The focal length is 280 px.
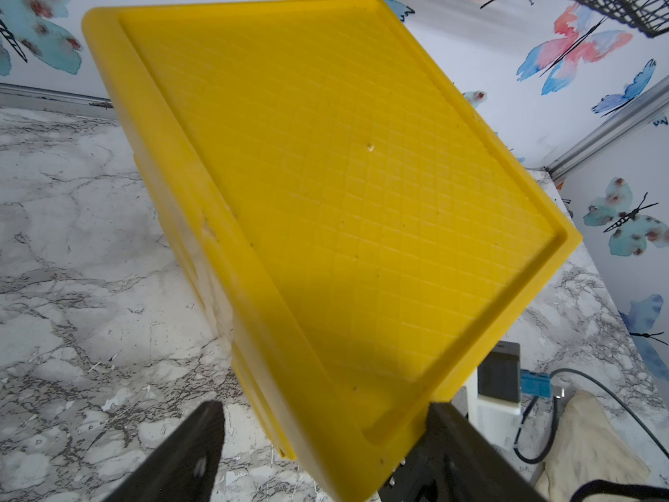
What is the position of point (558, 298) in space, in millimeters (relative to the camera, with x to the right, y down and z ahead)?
(371, 74, 480)

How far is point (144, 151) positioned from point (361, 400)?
0.114m

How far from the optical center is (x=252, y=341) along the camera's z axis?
0.086 meters

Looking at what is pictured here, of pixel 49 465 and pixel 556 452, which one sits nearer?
pixel 49 465

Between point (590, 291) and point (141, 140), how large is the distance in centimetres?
67.8

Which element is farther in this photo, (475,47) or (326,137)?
(475,47)

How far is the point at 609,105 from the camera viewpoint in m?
0.542

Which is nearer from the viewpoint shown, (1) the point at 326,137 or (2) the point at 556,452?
(1) the point at 326,137

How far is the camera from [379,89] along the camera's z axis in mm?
159

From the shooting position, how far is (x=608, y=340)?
483mm

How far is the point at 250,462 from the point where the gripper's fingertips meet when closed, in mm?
218

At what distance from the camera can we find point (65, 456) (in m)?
0.213

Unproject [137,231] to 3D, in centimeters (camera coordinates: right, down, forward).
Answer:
(-21.3, -1.9, 29.6)

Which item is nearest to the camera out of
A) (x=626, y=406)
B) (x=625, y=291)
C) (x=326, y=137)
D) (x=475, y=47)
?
(x=326, y=137)

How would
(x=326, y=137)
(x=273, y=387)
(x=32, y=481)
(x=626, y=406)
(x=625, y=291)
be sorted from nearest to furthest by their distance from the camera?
(x=273, y=387), (x=326, y=137), (x=32, y=481), (x=626, y=406), (x=625, y=291)

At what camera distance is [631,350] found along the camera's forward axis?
0.494 meters

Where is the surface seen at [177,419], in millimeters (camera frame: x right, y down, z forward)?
(-142, 143, 247)

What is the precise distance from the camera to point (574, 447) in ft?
1.202

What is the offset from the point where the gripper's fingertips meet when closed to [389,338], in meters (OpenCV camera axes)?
(0.024, -0.022, 0.009)

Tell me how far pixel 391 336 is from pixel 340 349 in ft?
0.069

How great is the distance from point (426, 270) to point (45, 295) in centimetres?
33.2

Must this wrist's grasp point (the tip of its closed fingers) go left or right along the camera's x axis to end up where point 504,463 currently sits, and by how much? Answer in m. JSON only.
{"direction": "right", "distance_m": 0.044}

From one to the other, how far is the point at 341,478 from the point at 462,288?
84 millimetres

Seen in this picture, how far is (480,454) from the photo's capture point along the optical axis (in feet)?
0.227

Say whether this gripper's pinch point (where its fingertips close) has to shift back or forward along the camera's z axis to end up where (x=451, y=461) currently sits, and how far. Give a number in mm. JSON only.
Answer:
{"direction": "back", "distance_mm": 18}

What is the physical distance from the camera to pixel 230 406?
26.4cm
